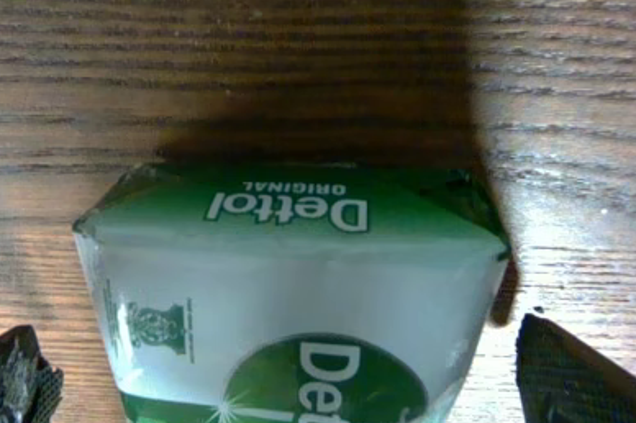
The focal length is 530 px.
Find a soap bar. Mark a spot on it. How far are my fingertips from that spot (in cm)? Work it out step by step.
Where the fingertips would meet: pixel (256, 356), depth ≈ 9.5 cm
Soap bar: pixel (292, 282), depth ≈ 6.3 cm
Ahead = object depth - fingertip depth = 6.3 - 9.5 = -3.2 cm
Right of the fingertips ≈ 0.4 cm
Down from the fingertips ≈ -2.0 cm
Straight-line distance = √(ahead² + right² + down²) = √((-3.2)² + 0.4² + (-2.0)²) = 3.8 cm
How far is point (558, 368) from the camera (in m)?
0.081
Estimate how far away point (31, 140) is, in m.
0.091
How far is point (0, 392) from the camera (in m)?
0.082
